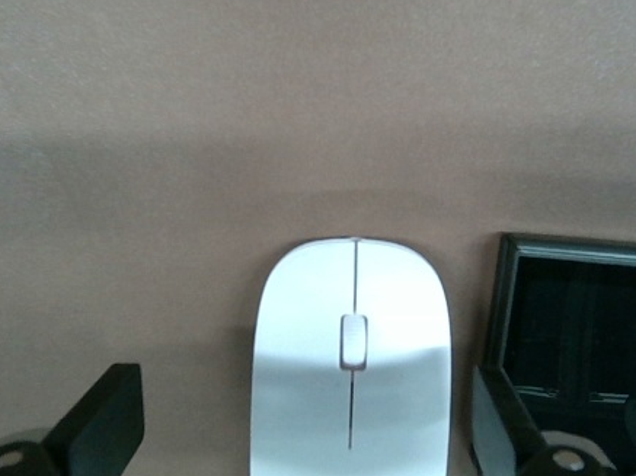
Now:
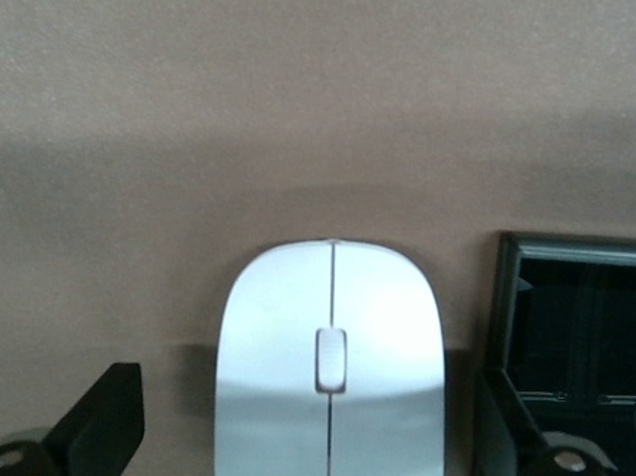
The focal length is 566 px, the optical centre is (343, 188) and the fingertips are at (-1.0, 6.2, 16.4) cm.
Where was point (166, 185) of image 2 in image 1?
[208, 187]
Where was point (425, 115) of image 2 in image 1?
[438, 130]
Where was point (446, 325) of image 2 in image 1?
[452, 315]
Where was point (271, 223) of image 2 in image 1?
[300, 222]
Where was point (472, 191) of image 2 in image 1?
[477, 197]
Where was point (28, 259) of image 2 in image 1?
[84, 251]
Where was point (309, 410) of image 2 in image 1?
[334, 383]
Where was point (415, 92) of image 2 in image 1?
[429, 110]
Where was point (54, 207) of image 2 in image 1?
[109, 205]
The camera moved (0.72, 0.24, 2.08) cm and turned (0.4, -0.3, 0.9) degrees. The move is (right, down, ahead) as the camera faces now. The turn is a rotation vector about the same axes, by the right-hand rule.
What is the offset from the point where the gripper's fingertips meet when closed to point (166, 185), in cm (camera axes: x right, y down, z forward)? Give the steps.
Match in image 1: (208, 187)
Lens distortion: small
With the camera's turn undone = (208, 187) rotated by (-0.4, 0.3, -0.9) degrees = (211, 193)
Disparity in x = 211 − 166 = 45 px
Pixels from centre = 211 − 343 = -132 px
Depth = (focal length × move right − pixels from centre × move ahead) ÷ disparity = (566 × 0.72 − (-132) × 2.08) ÷ 45 = (407.52 − (-274.56)) ÷ 45 = 682.08 ÷ 45 = 15.2 cm
Right of the camera = (x − centre x) × depth ÷ focal length = (166 − 343) × 15.2 ÷ 566 = -4.8 cm
Down from the camera = (y − centre y) × depth ÷ focal length = (185 − 188) × 15.2 ÷ 566 = -0.1 cm
Offset = (right, down, depth) − fingertips = (-4.8, -0.1, 15.2) − (-1.0, 6.2, 16.4) = (-3.8, -6.3, -1.2) cm
Would closing now pinch that exact spot? no
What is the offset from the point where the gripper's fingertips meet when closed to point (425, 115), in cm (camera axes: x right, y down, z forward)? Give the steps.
Match in image 1: (438, 130)
Lens distortion: small
With the camera's turn undone = (438, 130) rotated by (-0.4, 0.3, -0.9) degrees = (440, 132)
Disparity in y = 132 − 115 = 17 px
Pixels from centre = 132 − 188 = -56 px
Depth = (focal length × move down − pixels from centre × move ahead) ÷ disparity = (566 × 0.24 − (-56) × 2.08) ÷ 17 = (135.84 − (-116.48)) ÷ 17 = 252.32 ÷ 17 = 14.8 cm
Right of the camera = (x − centre x) × depth ÷ focal length = (425 − 343) × 14.8 ÷ 566 = 2.1 cm
Down from the camera = (y − centre y) × depth ÷ focal length = (115 − 188) × 14.8 ÷ 566 = -1.9 cm
Offset = (right, down, depth) − fingertips = (2.1, -1.9, 14.8) − (-1.0, 6.2, 16.4) = (3.1, -8.1, -1.6) cm
Would closing now pinch that exact spot? no
